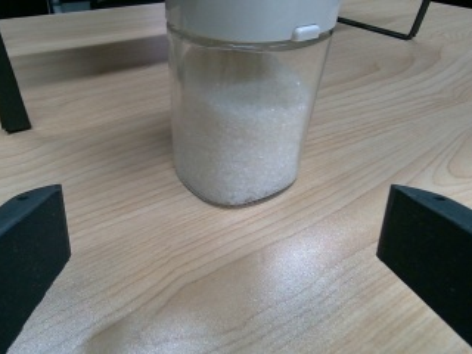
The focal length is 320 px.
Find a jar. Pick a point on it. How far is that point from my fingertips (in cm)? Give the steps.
Where the fingertips would meet: pixel (217, 198), depth: about 11.4 cm
Jar: pixel (239, 124), depth: about 17.2 cm
Ahead = object depth - fingertip depth = 17.2 - 11.4 = 5.8 cm
Right of the fingertips: about 1.7 cm
Down from the fingertips: about -3.6 cm
Total distance = sqrt(ahead^2 + right^2 + down^2) = sqrt(5.8^2 + 1.7^2 + (-3.6)^2) = 7.0 cm
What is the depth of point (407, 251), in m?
0.084
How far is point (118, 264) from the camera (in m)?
0.170
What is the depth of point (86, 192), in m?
0.212
